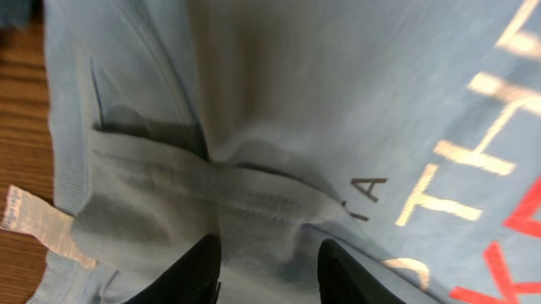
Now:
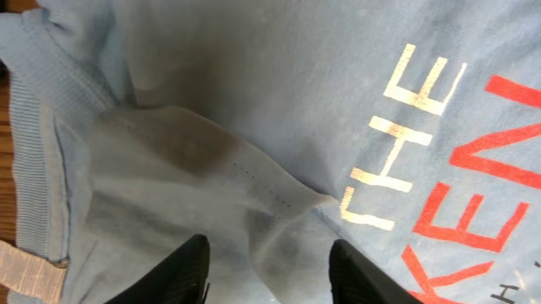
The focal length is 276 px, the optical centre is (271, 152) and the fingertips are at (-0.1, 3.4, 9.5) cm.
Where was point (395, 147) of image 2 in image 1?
[500, 116]
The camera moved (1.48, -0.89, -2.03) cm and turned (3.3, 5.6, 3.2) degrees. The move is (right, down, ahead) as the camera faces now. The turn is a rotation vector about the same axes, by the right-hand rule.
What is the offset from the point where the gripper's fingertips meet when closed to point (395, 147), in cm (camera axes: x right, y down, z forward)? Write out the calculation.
Match in image 1: (500, 116)
Lens distortion: small
Corrected for the turn = (500, 116) rotated by (-3.3, -5.6, -3.2) degrees = (455, 123)
Disparity in x = 455 - 395 = 60 px
Pixels from centre = 455 - 271 = 184 px
Depth = (focal length * move right - pixels from centre * move ahead) / disparity = (276 * 1.48 - 184 * (-2.03)) / 60 = (408.48 - (-373.52)) / 60 = 782 / 60 = 13.0 cm
Right of the camera = (x - centre x) * depth / focal length = (395 - 271) * 13.0 / 276 = 5.8 cm
Down from the camera = (y - centre y) * depth / focal length = (147 - 152) * 13.0 / 276 = -0.2 cm
From the fingertips = (right, down, depth) - fingertips = (5.8, -0.2, 13.0) - (-0.1, 3.4, 9.5) = (5.9, -3.6, 3.5) cm
Between the fingers? no
